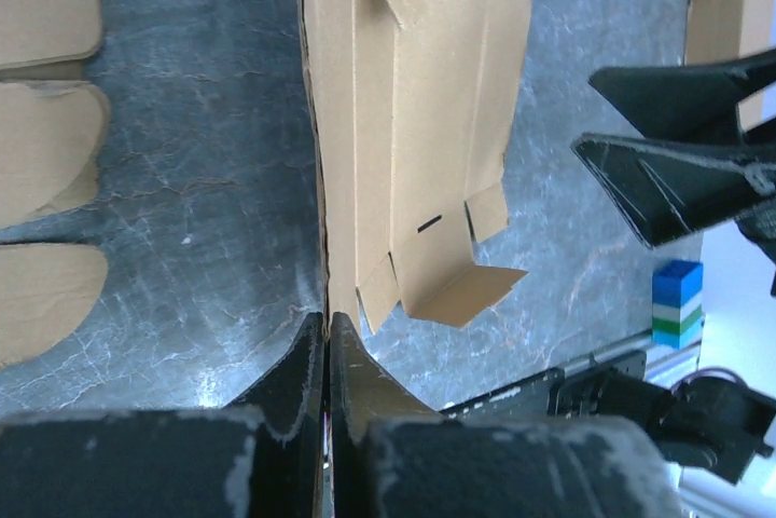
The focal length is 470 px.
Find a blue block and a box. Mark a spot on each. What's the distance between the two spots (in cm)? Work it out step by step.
Blue block: pixel (680, 275), depth: about 56.9 cm
Box: pixel (413, 62), depth: about 29.6 cm
Difference across the image: about 40.4 cm
Depth difference = 56.9 - 29.6 = 27.3 cm
Distance = sqrt(difference across the image^2 + depth difference^2) = sqrt(40.4^2 + 27.3^2) = 48.8 cm
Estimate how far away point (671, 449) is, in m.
0.440
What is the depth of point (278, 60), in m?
0.266
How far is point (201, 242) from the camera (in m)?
0.258
